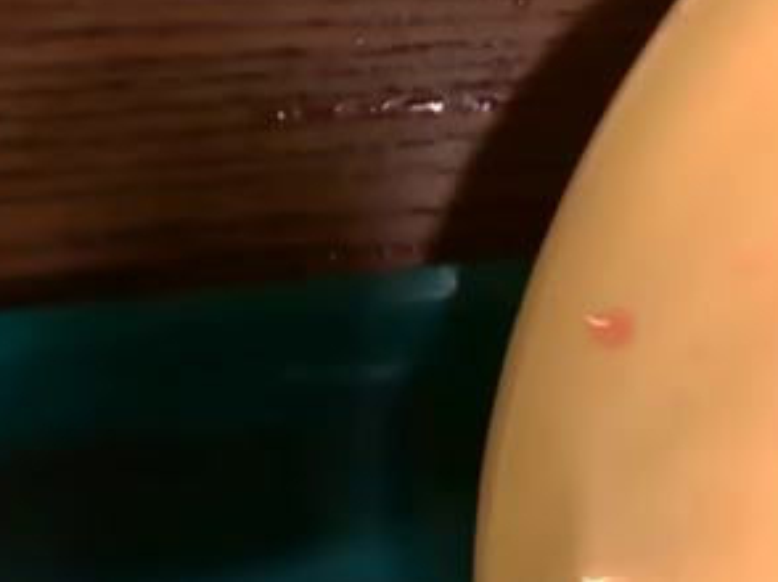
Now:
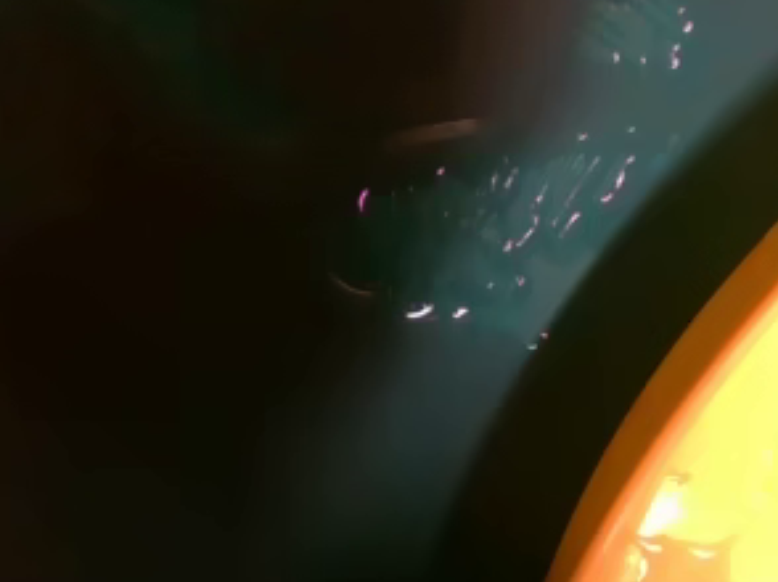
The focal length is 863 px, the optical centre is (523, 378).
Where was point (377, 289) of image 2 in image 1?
moved
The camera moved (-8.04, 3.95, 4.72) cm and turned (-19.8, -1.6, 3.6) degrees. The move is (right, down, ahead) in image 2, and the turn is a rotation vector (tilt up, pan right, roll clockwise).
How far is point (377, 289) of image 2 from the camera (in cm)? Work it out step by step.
Match in image 1: it moved, so can't triangulate
Estimated depth ≈ 7.6 cm
